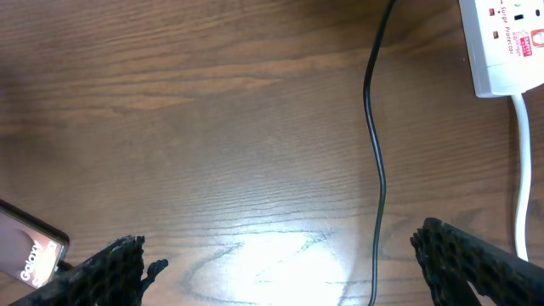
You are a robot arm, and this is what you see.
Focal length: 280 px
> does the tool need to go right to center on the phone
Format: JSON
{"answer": false}
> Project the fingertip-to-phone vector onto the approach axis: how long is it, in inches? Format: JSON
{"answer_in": 7.5}
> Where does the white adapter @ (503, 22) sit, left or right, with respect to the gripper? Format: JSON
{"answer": "right"}
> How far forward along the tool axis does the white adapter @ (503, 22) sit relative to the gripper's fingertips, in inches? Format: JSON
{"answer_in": 8.7}
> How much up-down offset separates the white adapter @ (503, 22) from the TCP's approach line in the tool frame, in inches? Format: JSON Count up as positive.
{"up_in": 3.0}
